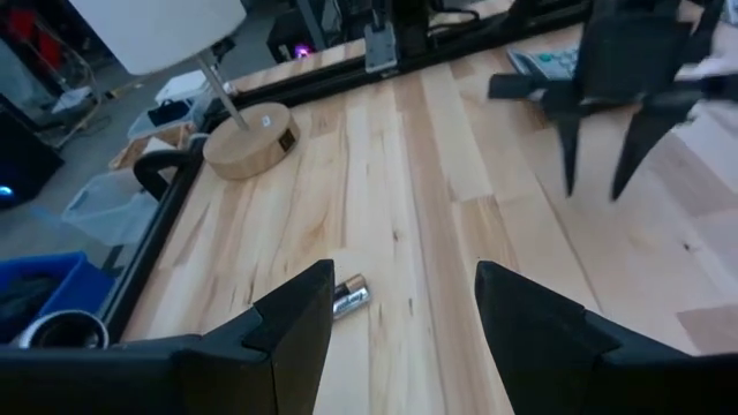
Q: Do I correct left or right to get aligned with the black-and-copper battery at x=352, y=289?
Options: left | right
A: left
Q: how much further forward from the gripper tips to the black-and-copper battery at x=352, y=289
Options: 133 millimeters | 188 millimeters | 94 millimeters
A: 188 millimeters
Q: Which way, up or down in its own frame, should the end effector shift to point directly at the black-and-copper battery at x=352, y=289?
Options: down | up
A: down
